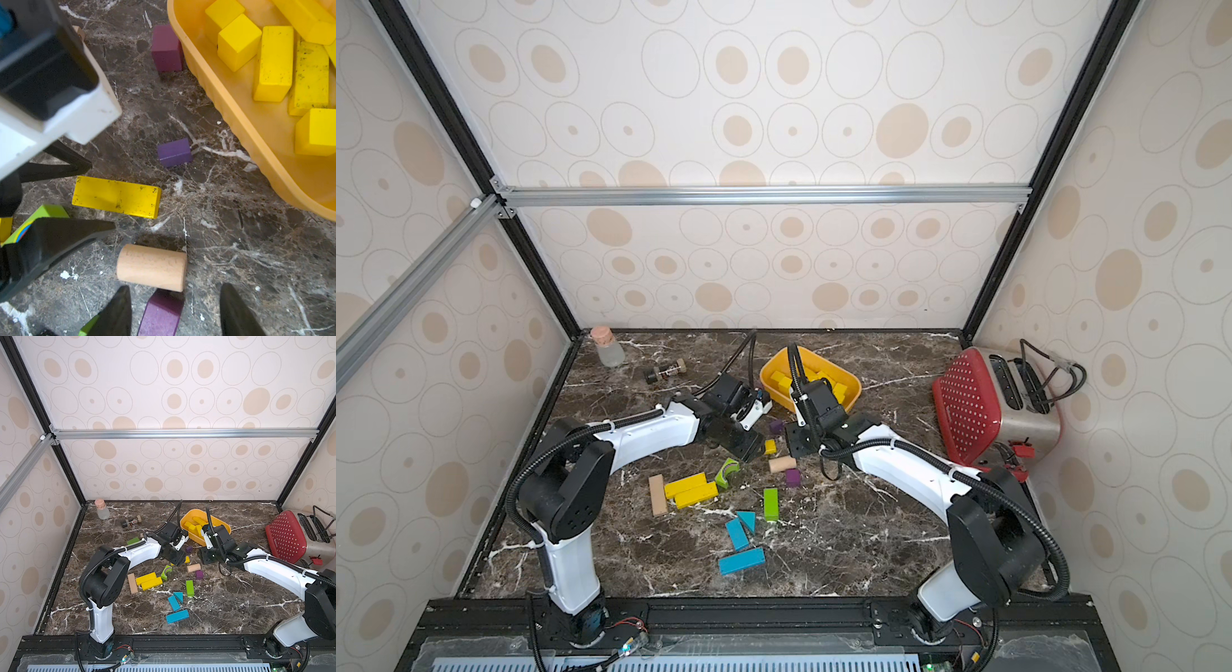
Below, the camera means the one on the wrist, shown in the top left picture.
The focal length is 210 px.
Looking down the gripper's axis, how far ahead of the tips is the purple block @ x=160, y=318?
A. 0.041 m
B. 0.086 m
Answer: A.
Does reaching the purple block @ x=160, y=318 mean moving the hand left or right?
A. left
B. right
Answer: A.
